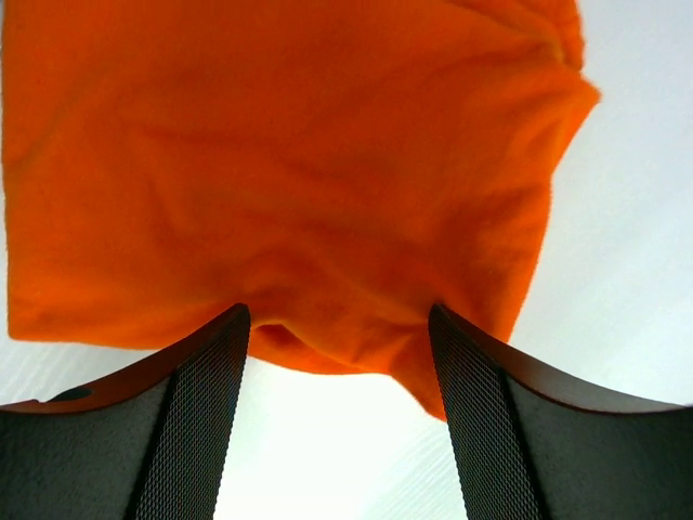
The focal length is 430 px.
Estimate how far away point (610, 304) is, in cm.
22.8
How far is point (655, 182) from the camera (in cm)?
20.7
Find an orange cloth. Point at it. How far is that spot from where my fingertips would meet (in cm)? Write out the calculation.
Where the fingertips would meet: pixel (337, 314), depth: about 14.9 cm
Orange cloth: pixel (336, 167), depth: about 14.2 cm
Forward = object depth - fingertip depth = 14.2 - 14.9 = -0.7 cm
Right of the fingertips: about 0.0 cm
Down from the fingertips: about -5.0 cm
Total distance = sqrt(forward^2 + right^2 + down^2) = sqrt((-0.7)^2 + 0.0^2 + (-5.0)^2) = 5.0 cm
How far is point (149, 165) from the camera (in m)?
0.14
